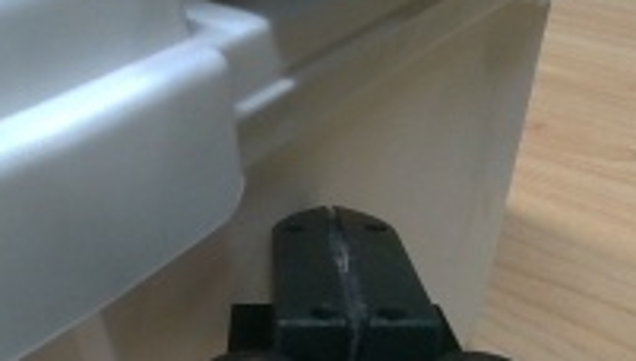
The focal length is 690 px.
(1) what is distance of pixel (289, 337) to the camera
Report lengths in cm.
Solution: 7.6
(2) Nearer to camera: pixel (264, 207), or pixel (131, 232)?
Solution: pixel (131, 232)
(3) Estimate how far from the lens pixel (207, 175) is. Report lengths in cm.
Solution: 7.1
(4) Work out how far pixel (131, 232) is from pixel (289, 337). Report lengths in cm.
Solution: 2.2
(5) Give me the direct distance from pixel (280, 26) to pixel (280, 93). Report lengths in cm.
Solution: 0.7
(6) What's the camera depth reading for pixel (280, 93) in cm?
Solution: 8.1
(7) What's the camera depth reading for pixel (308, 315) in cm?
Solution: 7.8
